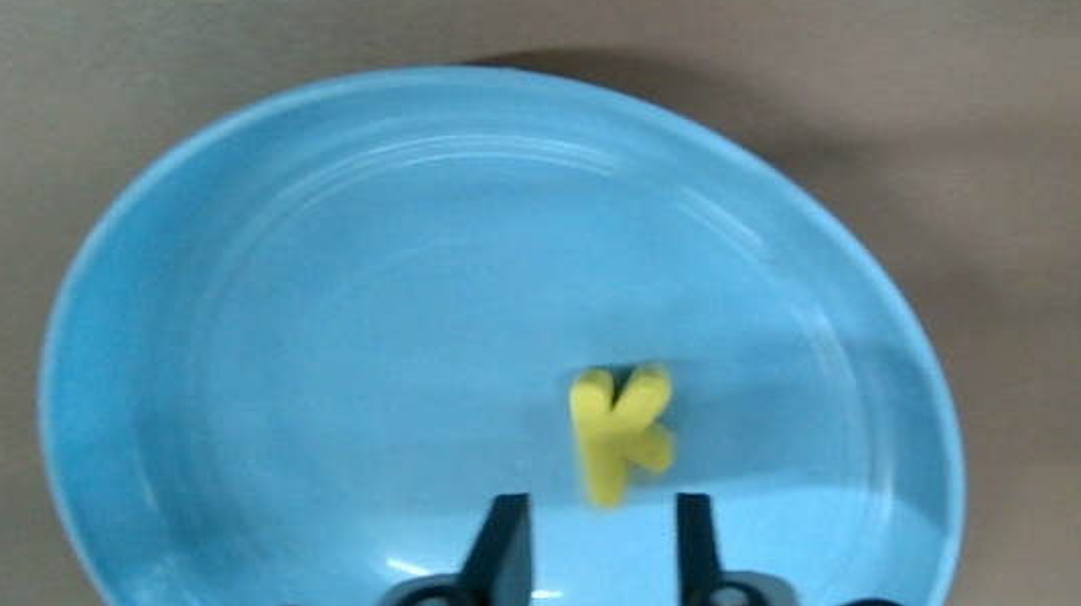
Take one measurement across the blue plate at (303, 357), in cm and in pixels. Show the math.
Physical size ≈ 18.3 cm
Edges: (49, 322), (961, 465)
Size in the image = sqrt((961 - 49)^2 + (465 - 322)^2) = 923 px
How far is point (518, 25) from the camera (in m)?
0.15
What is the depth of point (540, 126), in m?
0.15
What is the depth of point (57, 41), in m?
0.16
